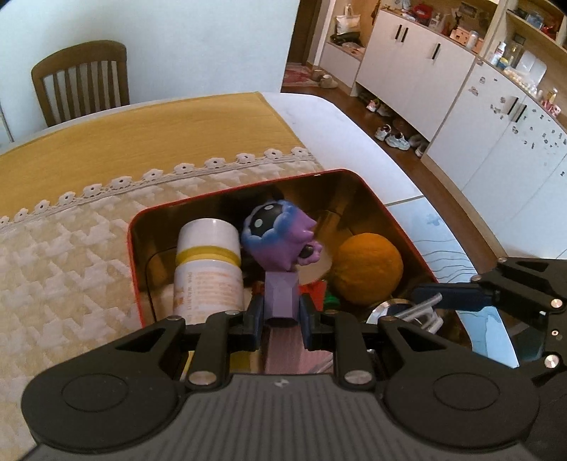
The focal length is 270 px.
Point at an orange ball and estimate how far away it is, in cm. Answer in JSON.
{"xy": [367, 269], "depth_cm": 17.0}
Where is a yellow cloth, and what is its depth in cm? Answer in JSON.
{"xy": [128, 143], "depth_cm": 27.4}
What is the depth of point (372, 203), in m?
0.203
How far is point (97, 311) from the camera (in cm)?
16.5
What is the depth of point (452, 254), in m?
0.270
